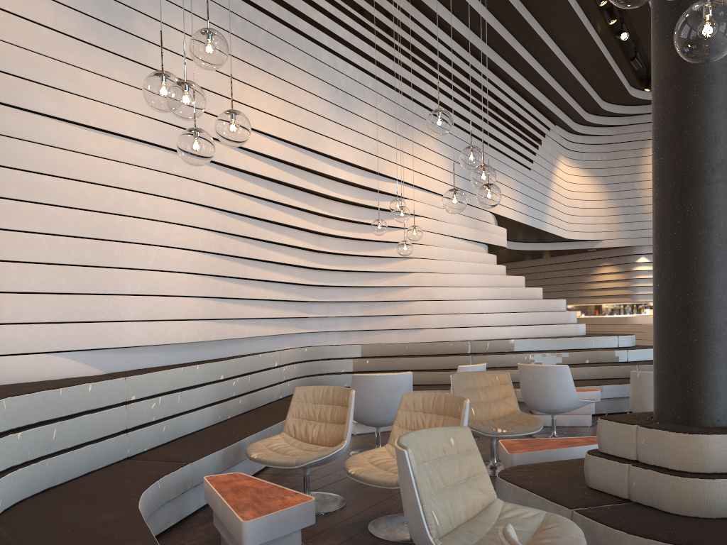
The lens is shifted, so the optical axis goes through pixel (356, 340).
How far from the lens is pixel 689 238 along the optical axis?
2863 mm

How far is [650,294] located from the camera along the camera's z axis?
14.8 m

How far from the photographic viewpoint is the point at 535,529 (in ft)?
8.39

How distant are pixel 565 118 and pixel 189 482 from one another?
39.6 feet

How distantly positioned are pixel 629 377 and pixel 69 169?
6.90m

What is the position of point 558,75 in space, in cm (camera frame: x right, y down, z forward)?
(371, -486, 1148)

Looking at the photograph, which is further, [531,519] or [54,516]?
[54,516]

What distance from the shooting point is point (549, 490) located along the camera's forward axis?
3169 mm

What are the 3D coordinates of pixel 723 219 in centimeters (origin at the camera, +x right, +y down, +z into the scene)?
(166, -54, 282)

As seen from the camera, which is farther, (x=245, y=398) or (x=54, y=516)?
(x=245, y=398)

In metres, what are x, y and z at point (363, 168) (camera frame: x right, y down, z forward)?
(0.08, -1.90, 6.92)

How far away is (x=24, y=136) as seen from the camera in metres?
3.69

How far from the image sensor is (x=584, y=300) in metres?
16.0

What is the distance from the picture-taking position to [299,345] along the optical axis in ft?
24.2

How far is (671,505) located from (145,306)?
3.46 meters

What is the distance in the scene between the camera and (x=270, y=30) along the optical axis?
5541 millimetres

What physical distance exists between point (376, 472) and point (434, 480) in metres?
0.95

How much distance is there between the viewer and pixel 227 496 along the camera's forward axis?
3.15m

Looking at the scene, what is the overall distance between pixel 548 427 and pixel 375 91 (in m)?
4.21

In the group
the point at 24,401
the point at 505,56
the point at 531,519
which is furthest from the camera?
the point at 505,56

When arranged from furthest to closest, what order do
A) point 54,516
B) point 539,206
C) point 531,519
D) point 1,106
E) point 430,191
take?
point 539,206
point 430,191
point 1,106
point 54,516
point 531,519

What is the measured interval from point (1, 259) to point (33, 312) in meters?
0.35

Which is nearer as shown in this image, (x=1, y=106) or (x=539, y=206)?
(x=1, y=106)
